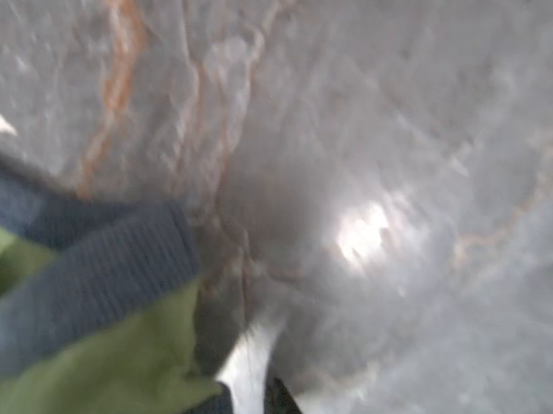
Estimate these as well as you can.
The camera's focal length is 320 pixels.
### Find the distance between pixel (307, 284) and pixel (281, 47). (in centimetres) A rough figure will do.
around 5 centimetres

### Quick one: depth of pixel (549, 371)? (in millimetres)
around 99 millimetres

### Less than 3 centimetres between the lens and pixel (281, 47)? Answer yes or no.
no

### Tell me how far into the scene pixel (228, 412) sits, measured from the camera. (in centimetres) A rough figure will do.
around 8 centimetres

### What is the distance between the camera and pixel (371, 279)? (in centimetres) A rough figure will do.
around 9 centimetres

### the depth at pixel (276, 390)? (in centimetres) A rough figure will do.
around 9 centimetres

